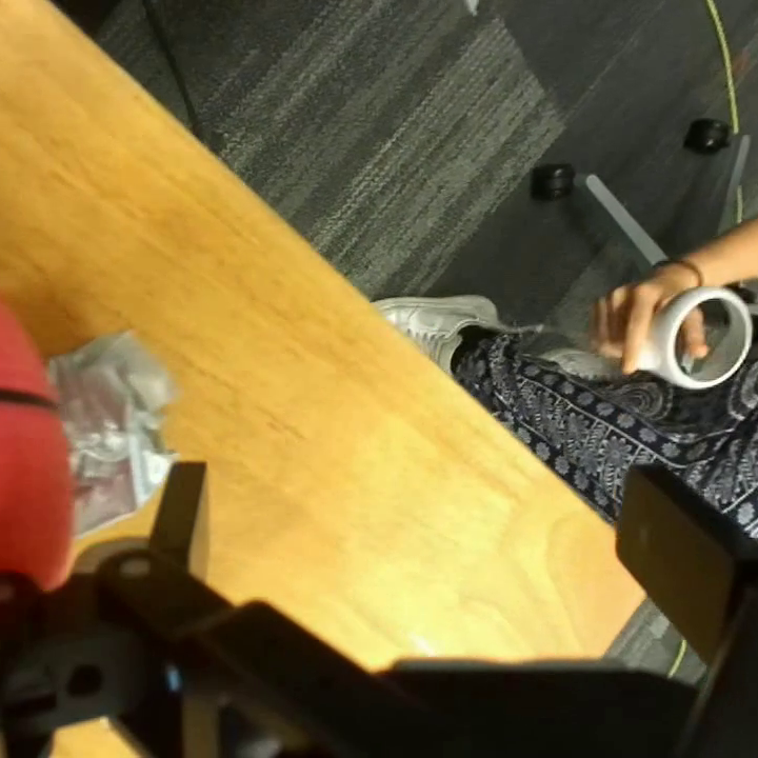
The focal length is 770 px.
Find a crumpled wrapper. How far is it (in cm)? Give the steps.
Pixel: (111, 421)
Endpoints: (103, 337), (133, 512)
Apparent size = sqrt((133 - 103)^2 + (512 - 337)^2) = 178 px
Real size ≈ 4.7 cm
Distance = focal length * real size / apparent size = 770 * 4.7 / 178 = 20.3 cm
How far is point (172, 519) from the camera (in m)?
0.13
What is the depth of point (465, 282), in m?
1.38
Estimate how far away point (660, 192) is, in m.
1.52
